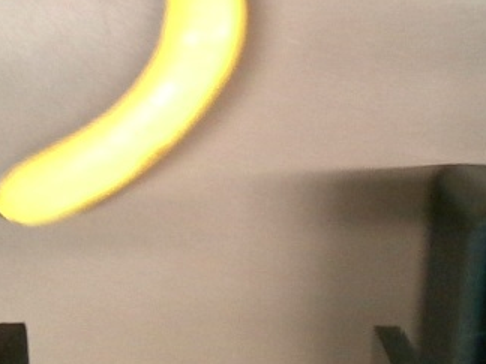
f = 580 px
If this photo were flipped horizontally, would the banana appear on the right or left side of the gripper?
right
Turned upside down, would this picture show the banana on the gripper's left?
no
